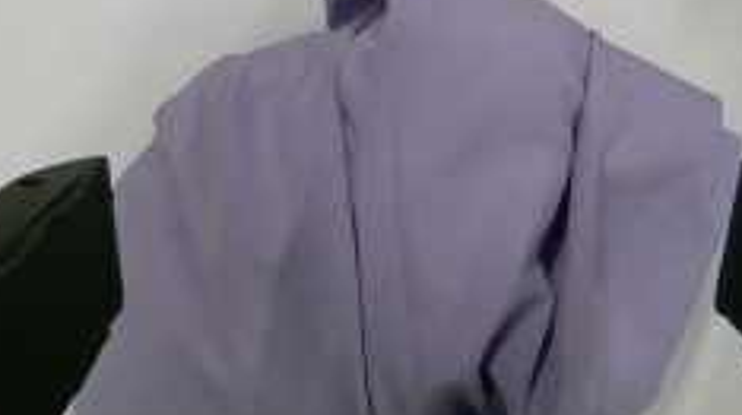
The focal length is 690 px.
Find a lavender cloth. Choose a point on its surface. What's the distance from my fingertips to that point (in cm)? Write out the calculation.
Where the fingertips would meet: pixel (426, 223), depth ~ 11.4 cm
Lavender cloth: pixel (426, 188), depth ~ 13.2 cm
Forward = object depth - fingertip depth = 13.2 - 11.4 = 1.8 cm
Right of the fingertips ~ 0.2 cm
Down from the fingertips ~ -0.5 cm
Distance = sqrt(forward**2 + right**2 + down**2) = sqrt(1.8**2 + 0.2**2 + (-0.5)**2) = 1.9 cm
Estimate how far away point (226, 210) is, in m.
0.14
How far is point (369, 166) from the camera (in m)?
0.13
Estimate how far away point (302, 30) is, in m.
0.23
